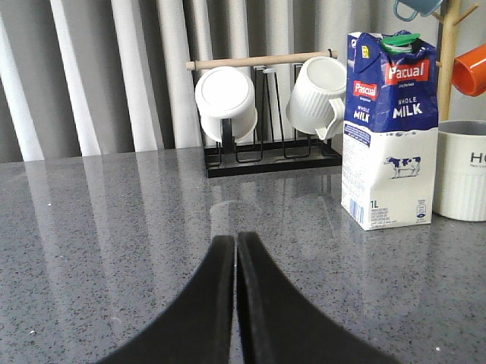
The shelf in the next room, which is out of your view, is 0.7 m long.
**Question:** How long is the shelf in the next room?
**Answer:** The shelf in the next room is 0.7 m long.

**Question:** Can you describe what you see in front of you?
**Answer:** A speckled grey counter with a carton of Pascual whole milk, a black rack holding white mugs, more cups at the right, and a pale curtain behind.

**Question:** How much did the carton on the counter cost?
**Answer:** I can't tell what the carton cost from the photo.

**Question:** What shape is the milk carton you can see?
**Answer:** A tall rectangular box

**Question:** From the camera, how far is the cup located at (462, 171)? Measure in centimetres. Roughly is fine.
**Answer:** The depth is 38 centimeters.

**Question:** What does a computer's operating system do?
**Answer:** It manages the computer's hardware and lets other programs run on it.

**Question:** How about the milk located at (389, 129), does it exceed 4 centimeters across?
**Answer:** yes

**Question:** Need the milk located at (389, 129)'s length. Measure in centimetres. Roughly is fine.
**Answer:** Estimated 19 centimeters.

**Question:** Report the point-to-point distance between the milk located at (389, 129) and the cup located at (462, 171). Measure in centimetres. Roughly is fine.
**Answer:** 10 centimeters or so.

